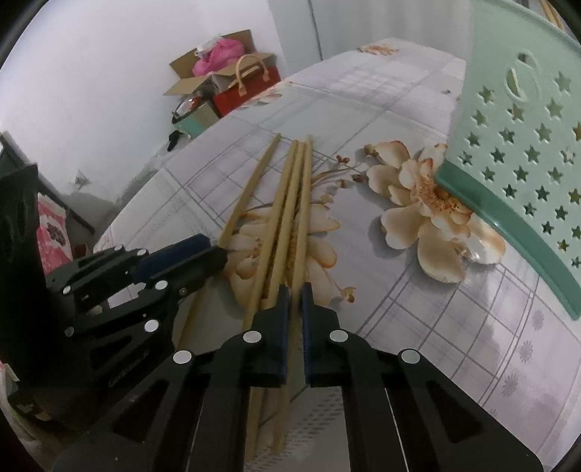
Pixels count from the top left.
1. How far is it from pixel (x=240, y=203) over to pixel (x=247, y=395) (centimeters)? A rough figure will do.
13
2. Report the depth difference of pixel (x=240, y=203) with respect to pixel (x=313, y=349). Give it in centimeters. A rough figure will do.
8
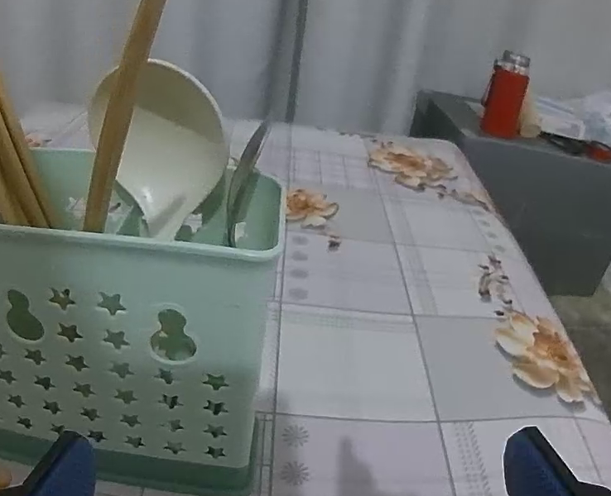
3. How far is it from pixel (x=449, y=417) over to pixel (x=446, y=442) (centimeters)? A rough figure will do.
2
